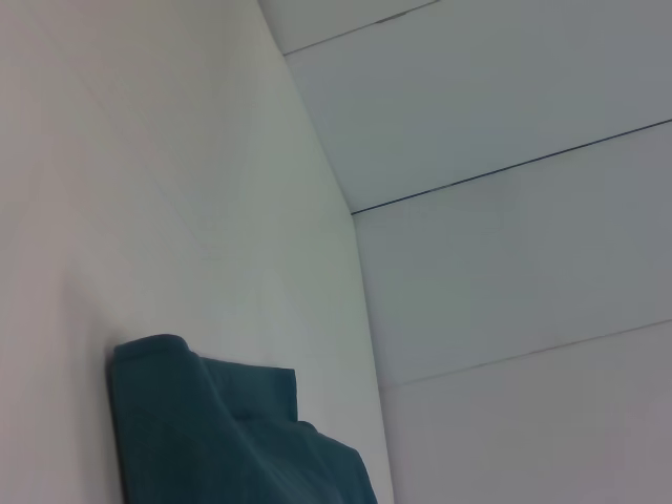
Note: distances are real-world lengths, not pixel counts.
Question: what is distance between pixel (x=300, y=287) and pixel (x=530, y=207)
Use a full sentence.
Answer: Measured in 3D, the distance from pixel (x=300, y=287) to pixel (x=530, y=207) is 0.58 m.

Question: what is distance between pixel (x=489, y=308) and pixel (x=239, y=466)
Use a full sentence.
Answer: Measured in 3D, the distance from pixel (x=489, y=308) to pixel (x=239, y=466) is 0.80 m.

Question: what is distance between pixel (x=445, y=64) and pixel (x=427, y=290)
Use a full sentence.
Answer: Measured in 3D, the distance from pixel (x=445, y=64) to pixel (x=427, y=290) is 0.37 m.

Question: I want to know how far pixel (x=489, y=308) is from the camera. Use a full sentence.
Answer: Pixel (x=489, y=308) appears at a camera distance of 1.03 m.

